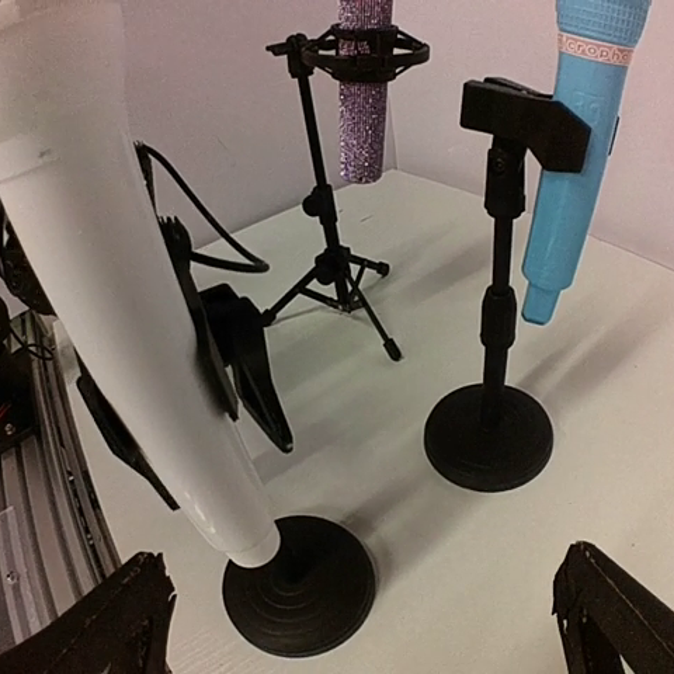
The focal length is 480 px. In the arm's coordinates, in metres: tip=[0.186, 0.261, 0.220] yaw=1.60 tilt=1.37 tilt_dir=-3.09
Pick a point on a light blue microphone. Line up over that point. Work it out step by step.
Light blue microphone: pixel (601, 31)
Where the gripper would land: below the image
Gap right in the image ≈ 0.116 m
Gap up in the image ≈ 0.164 m
Image right, in the arm's axes = (cos(yaw), sin(yaw)) = (cos(1.60), sin(1.60)) = (-0.029, 1.000)
Image up, in the arm's axes = (-sin(yaw), cos(yaw)) = (-1.000, -0.029)
Move = gap right × image right + gap up × image up = 0.116 × (-0.029, 1.000) + 0.164 × (-1.000, -0.029) = (-0.167, 0.111) m
Target = tip + move = (0.186, 0.261) + (-0.167, 0.111) = (0.019, 0.372) m
Distance to move = √((-0.167)² + 0.111²) = 0.201 m
Lined up already (within 0.02 m)? 0.201 ≥ 0.02, so no
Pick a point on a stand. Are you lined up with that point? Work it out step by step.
Stand: pixel (489, 431)
Where the gripper would land: below the image
Gap right in the image ≈ 0.079 m
Gap up in the image ≈ 0.213 m
Image right, in the arm's axes = (cos(yaw), sin(yaw)) = (cos(1.60), sin(1.60)) = (-0.029, 1.000)
Image up, in the arm's axes = (-sin(yaw), cos(yaw)) = (-1.000, -0.029)
Move = gap right × image right + gap up × image up = 0.079 × (-0.029, 1.000) + 0.213 × (-1.000, -0.029) = (-0.215, 0.073) m
Target = tip + move = (0.186, 0.261) + (-0.215, 0.073) = (-0.029, 0.334) m
Distance to move = √((-0.215)² + 0.073²) = 0.227 m
Lined up (within 0.02 m)? 0.227 ≥ 0.02, so no
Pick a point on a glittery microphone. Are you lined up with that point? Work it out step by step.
Glittery microphone: pixel (364, 101)
Where the gripper would land: below the image
Gap right in the image ≈ 0.009 m
Gap up in the image ≈ 0.347 m
Image right, in the arm's axes = (cos(yaw), sin(yaw)) = (cos(1.60), sin(1.60)) = (-0.029, 1.000)
Image up, in the arm's axes = (-sin(yaw), cos(yaw)) = (-1.000, -0.029)
Move = gap right × image right + gap up × image up = 0.009 × (-0.029, 1.000) + 0.347 × (-1.000, -0.029) = (-0.347, -0.001) m
Target = tip + move = (0.186, 0.261) + (-0.347, -0.001) = (-0.161, 0.260) m
Distance to move = √((-0.347)² + (-0.001)²) = 0.347 m
Lined up (within 0.02 m)? 0.347 ≥ 0.02, so no
